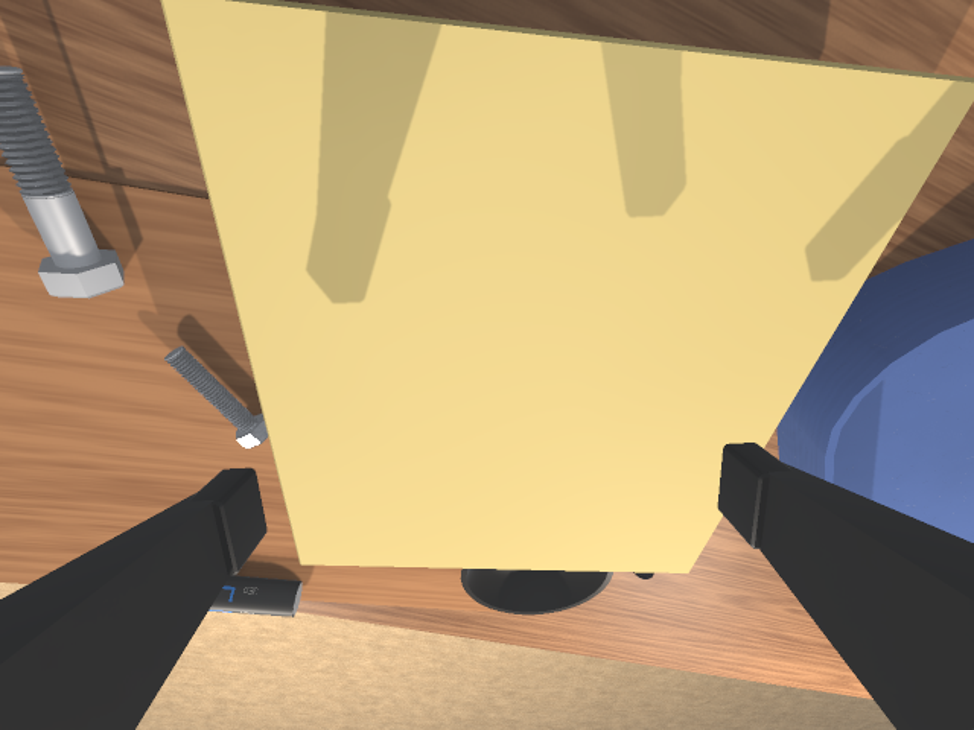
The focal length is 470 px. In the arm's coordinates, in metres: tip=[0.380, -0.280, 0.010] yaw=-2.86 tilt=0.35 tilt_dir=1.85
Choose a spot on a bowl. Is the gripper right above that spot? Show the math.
Bowl: at (533, 589)
Spot straight below the gripper: (487, 403)
Gap right in the picture ~ 0.021 m
Gap up in the picture ~ -0.172 m
Picture right, in the arm's axes = (cos(yaw), sin(yaw)) = (cos(-2.86), sin(-2.86)) = (-0.961, -0.278)
Picture up, in the arm's axes = (-sin(yaw), cos(yaw)) = (0.278, -0.961)
Move = gap right * picture right + gap up * picture up = 0.021 * (-0.961, -0.278) + (-0.172) * (0.278, -0.961) = (-0.068, 0.159) m
Target = tip + move = (0.380, -0.280) + (-0.068, 0.159) = (0.312, -0.121) m
Length of the move = sqrt((-0.068)**2 + 0.159**2) = 0.173 m
Lined up (within 0.02 m)? 0.173 >= 0.02, so no
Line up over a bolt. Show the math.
Bolt: at (219, 397)
Spot straight below the gripper: (487, 403)
Gap right in the picture ~ -0.102 m
Gap up in the picture ~ -0.026 m
Picture right, in the arm's axes = (cos(yaw), sin(yaw)) = (cos(-2.86), sin(-2.86)) = (-0.961, -0.278)
Picture up, in the arm's axes = (-sin(yaw), cos(yaw)) = (0.278, -0.961)
Move = gap right * picture right + gap up * picture up = -0.102 * (-0.961, -0.278) + (-0.026) * (0.278, -0.961) = (0.091, 0.053) m
Target = tip + move = (0.380, -0.280) + (0.091, 0.053) = (0.471, -0.227) m
Length of the move = sqrt(0.091**2 + 0.053**2) = 0.105 m
Already lined up (within 0.02 m)? 0.105 >= 0.02, so no
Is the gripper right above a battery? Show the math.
Battery: at (259, 596)
Spot straight below the gripper: (487, 403)
Gap right in the picture ~ -0.128 m
Gap up in the picture ~ -0.160 m
Picture right, in the arm's axes = (cos(yaw), sin(yaw)) = (cos(-2.86), sin(-2.86)) = (-0.961, -0.278)
Picture up, in the arm's axes = (-sin(yaw), cos(yaw)) = (0.278, -0.961)
Move = gap right * picture right + gap up * picture up = -0.128 * (-0.961, -0.278) + (-0.160) * (0.278, -0.961) = (0.079, 0.189) m
Target = tip + move = (0.380, -0.280) + (0.079, 0.189) = (0.459, -0.091) m
Length of the move = sqrt(0.079**2 + 0.189**2) = 0.205 m
Lined up (within 0.02 m)? 0.205 >= 0.02, so no
